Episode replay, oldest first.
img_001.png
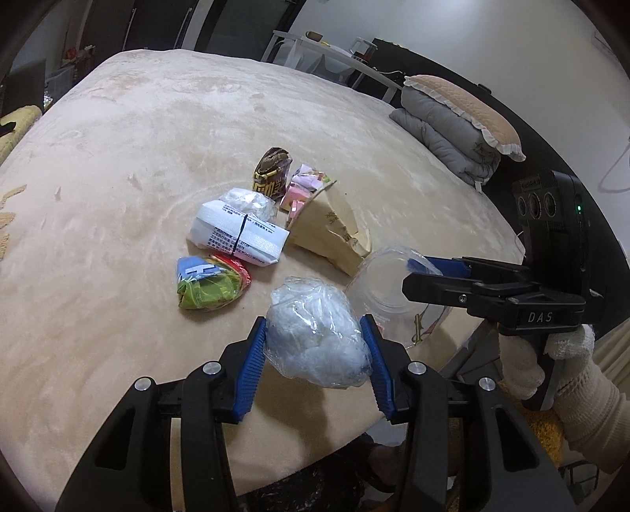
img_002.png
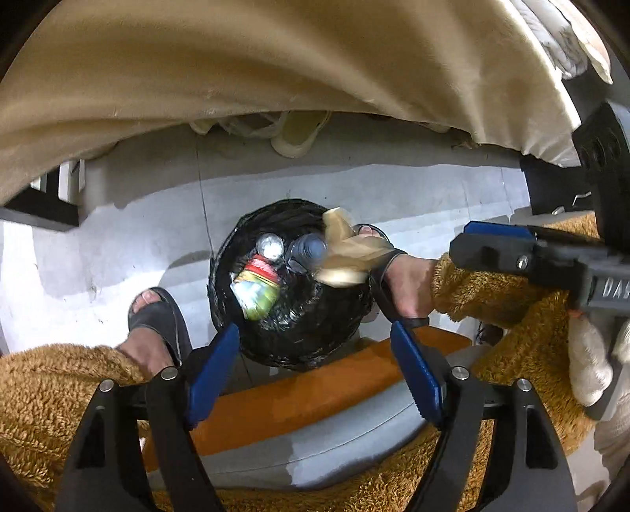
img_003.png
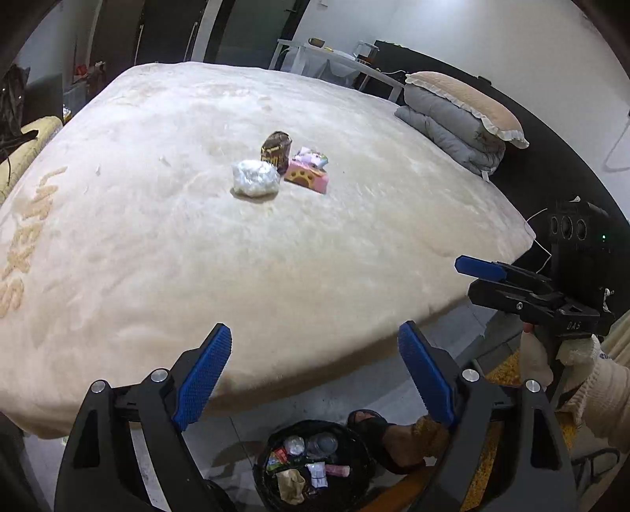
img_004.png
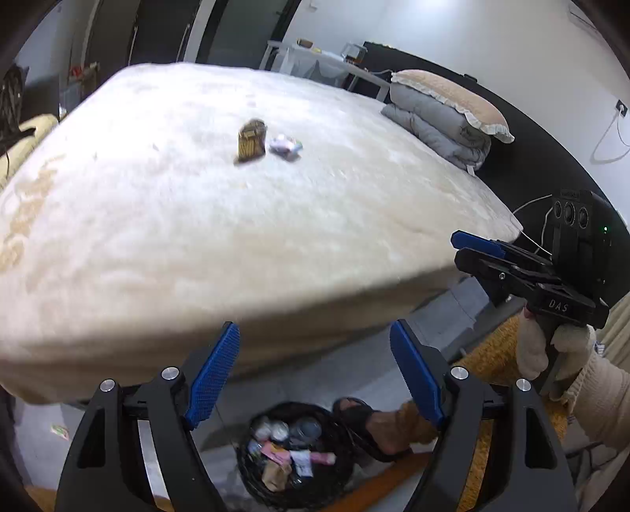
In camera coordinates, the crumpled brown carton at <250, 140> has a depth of 0.313 meters.
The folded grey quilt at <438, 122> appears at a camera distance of 1.000 meters.
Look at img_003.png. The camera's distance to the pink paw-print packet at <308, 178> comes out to 0.327 meters.
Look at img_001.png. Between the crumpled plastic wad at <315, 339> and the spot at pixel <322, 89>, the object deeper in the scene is the spot at pixel <322, 89>.
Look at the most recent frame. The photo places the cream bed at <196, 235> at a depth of 0.209 meters.
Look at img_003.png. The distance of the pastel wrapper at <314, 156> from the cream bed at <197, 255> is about 0.245 meters.
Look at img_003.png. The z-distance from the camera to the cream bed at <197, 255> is 0.197 meters.
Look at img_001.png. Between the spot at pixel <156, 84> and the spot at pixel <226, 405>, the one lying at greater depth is the spot at pixel <156, 84>.
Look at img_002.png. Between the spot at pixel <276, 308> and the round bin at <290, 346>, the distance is 0.085 meters.
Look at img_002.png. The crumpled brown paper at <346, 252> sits 0.228 meters from the camera.
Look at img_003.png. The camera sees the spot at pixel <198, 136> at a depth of 0.331 meters.
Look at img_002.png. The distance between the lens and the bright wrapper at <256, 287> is 0.412 meters.
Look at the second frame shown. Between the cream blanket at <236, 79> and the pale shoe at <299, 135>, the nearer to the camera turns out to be the cream blanket.
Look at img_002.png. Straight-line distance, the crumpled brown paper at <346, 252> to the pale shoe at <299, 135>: 0.345 meters.
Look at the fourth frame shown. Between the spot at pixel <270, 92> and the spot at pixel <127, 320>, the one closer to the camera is the spot at pixel <127, 320>.
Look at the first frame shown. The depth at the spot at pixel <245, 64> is 0.766 meters.
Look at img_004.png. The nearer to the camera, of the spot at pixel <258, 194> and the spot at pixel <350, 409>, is the spot at pixel <258, 194>.
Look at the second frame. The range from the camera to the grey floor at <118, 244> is 0.364 meters.
